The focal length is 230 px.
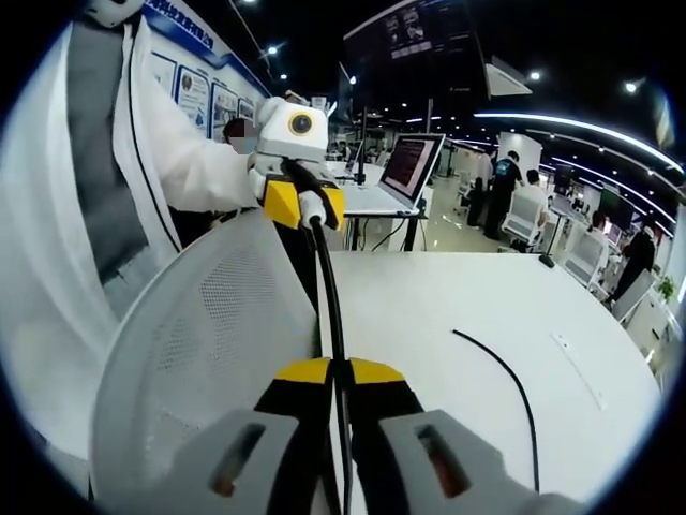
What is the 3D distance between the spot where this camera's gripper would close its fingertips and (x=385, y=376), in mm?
45

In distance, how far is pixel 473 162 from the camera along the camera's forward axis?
4302 mm

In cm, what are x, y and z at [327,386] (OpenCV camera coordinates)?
(-0.7, 5.4, 8.3)

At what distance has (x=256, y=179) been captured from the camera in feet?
0.59

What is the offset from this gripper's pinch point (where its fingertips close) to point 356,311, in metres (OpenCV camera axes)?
(0.022, 0.049, 0.331)

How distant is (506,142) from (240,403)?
6.80 m

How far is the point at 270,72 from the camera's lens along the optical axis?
3.03 meters

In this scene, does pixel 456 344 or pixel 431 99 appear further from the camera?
pixel 431 99

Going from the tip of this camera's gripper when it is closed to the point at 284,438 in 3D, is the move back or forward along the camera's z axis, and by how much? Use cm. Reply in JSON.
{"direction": "back", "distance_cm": 7.8}

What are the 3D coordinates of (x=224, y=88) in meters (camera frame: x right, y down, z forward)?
(-1.468, -2.089, 1.900)

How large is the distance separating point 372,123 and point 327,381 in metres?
5.52

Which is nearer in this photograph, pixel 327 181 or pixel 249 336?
pixel 327 181

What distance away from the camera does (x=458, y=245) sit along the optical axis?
2713mm

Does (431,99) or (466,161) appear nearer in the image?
(431,99)

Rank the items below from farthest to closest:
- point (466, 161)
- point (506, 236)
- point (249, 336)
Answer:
point (466, 161) > point (506, 236) > point (249, 336)

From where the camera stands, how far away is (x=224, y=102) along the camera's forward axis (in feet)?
6.62

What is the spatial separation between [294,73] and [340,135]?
1680 mm

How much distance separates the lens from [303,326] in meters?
0.38

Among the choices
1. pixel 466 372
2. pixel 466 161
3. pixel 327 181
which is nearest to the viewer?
pixel 327 181

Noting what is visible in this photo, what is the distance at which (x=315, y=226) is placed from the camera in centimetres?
15.0

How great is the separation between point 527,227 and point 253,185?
292.9 cm

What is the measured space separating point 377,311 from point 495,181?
335.3 centimetres

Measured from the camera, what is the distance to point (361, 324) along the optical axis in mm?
423

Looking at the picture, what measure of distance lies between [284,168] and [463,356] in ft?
1.37

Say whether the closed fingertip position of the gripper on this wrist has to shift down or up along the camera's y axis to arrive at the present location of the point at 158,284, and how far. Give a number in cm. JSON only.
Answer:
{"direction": "up", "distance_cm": 4.0}

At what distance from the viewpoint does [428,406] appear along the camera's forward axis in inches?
10.49

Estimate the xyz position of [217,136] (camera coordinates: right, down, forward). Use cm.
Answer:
(-149.0, -142.6, 207.2)
